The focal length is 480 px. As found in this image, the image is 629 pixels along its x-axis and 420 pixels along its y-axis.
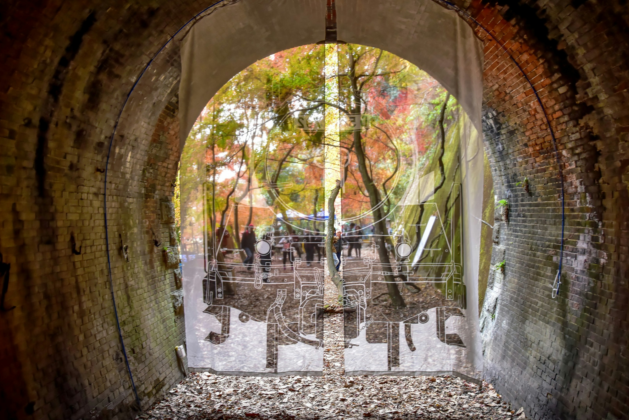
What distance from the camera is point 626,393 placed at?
3.92 metres

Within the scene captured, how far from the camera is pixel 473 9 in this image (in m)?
5.35

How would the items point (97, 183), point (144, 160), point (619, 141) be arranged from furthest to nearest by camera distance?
point (144, 160), point (97, 183), point (619, 141)

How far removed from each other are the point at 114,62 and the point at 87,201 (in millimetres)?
1477

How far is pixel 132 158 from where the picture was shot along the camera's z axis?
5.93 meters

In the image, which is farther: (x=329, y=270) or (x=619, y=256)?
(x=329, y=270)

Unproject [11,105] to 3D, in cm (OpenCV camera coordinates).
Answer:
(-241, -83, 389)

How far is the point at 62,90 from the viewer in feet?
14.6

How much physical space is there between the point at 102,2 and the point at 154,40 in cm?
108

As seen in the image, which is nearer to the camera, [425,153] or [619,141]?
[619,141]

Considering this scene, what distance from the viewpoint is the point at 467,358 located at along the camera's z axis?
17.5 ft

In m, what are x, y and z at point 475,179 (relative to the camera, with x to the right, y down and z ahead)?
(1.81, -0.35, 5.38)

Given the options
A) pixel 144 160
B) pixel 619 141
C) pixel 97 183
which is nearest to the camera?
pixel 619 141

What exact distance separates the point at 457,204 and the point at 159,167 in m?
3.93

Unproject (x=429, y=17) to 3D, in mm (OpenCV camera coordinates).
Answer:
(1356, -2258, 5579)

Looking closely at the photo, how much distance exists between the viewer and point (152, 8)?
4980 millimetres

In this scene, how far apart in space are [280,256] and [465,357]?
2493 mm

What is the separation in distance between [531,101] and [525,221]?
151 centimetres

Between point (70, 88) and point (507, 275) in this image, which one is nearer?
point (70, 88)

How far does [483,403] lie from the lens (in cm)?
572

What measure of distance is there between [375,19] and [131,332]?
15.6 feet

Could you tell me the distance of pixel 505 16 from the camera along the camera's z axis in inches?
199

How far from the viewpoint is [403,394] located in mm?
5988
